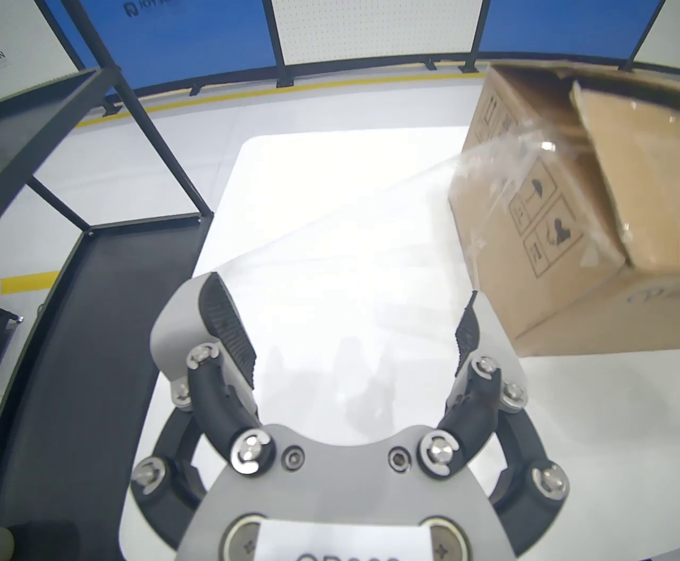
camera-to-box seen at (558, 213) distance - 0.15 metres
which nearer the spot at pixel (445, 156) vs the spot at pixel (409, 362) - the spot at pixel (409, 362)
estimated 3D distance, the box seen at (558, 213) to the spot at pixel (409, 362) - 0.17 metres
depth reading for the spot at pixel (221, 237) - 0.35 metres
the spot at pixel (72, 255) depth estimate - 0.60 metres
